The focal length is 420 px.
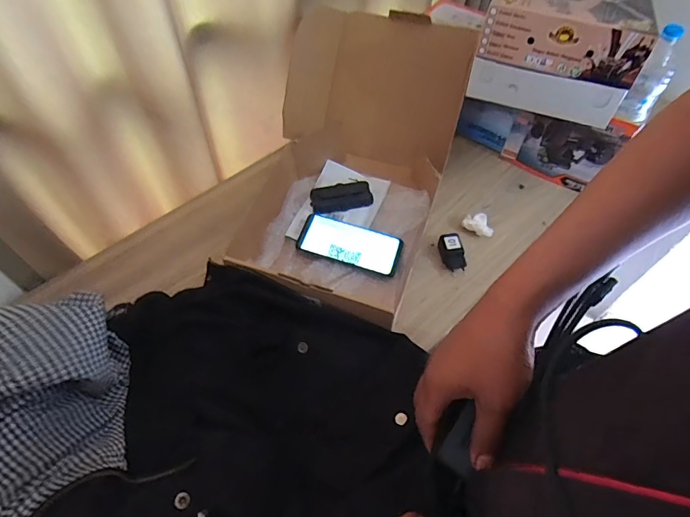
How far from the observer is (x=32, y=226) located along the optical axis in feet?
2.05

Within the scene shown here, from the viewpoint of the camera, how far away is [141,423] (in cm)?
48.6

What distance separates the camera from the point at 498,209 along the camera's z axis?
2.491ft

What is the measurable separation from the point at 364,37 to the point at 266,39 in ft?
0.61

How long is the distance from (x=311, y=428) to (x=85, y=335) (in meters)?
0.27

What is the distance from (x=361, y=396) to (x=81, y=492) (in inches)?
11.94

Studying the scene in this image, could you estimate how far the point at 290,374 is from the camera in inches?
21.83

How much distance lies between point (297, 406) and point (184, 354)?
0.17m

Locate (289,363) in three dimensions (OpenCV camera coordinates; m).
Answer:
(-0.074, 0.140, 0.562)

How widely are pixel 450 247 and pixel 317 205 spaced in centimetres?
23.9

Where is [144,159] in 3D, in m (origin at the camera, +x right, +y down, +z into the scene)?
(-0.347, -0.171, 0.734)

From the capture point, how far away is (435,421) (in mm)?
354

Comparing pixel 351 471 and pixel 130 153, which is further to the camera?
pixel 130 153

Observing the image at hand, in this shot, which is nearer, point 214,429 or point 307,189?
point 214,429

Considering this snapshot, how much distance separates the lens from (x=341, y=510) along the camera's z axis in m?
0.45

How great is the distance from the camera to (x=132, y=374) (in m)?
0.53

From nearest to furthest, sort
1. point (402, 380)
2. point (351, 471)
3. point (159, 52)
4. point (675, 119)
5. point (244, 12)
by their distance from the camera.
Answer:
point (675, 119) < point (351, 471) < point (402, 380) < point (159, 52) < point (244, 12)

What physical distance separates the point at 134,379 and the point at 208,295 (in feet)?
0.46

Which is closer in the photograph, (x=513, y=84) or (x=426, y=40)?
(x=513, y=84)

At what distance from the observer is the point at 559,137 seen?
72.5 cm

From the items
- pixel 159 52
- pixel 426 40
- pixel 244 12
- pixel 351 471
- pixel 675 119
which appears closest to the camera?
pixel 675 119

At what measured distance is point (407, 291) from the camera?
669mm

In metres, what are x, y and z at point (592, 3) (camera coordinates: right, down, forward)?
(0.359, -0.370, 0.616)
